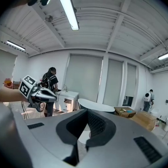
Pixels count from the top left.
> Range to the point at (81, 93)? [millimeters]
Estimated at 2105 mm.
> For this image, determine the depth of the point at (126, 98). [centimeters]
It's 202.0 cm away.
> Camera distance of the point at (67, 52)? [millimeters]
Its depth is about 2067 mm.
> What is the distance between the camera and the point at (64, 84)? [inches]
It's about 87.1 in away.
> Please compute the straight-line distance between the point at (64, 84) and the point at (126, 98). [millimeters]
About 3220 mm.
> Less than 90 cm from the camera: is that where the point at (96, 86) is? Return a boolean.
False
